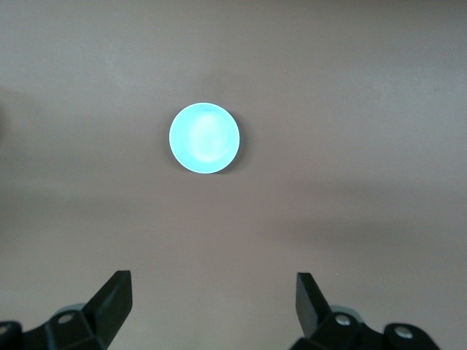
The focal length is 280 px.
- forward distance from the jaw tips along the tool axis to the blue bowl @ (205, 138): 36.7 centimeters
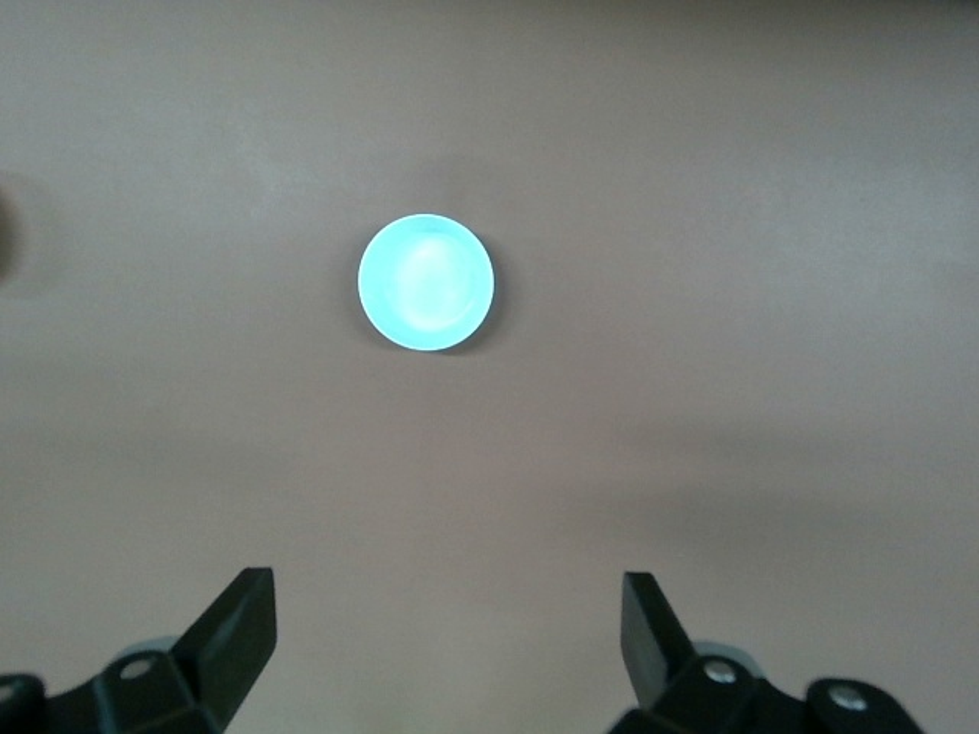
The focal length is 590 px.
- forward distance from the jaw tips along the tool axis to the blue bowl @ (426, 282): 41.1 centimeters
